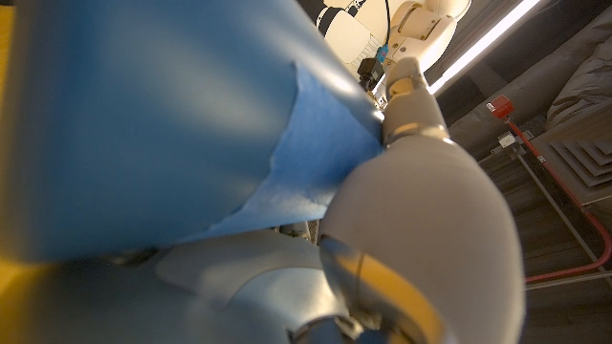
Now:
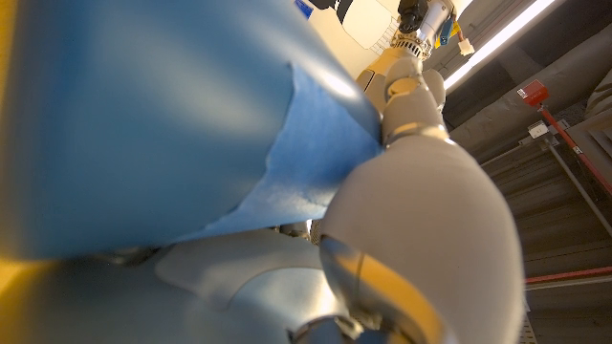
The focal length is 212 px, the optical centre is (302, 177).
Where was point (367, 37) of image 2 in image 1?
[348, 53]
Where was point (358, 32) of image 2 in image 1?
[338, 47]
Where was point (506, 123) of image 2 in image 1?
[478, 134]
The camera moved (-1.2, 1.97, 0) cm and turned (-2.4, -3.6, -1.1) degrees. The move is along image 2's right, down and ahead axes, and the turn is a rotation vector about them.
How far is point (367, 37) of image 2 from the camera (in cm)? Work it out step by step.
Same point in image 1: (348, 53)
Lens distortion: small, but non-square pixels can throw off triangulation
Depth ~ 350.3 cm
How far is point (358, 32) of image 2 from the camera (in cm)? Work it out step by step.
Same point in image 1: (338, 47)
Lens distortion: small, but non-square pixels can throw off triangulation
Depth ~ 345.7 cm
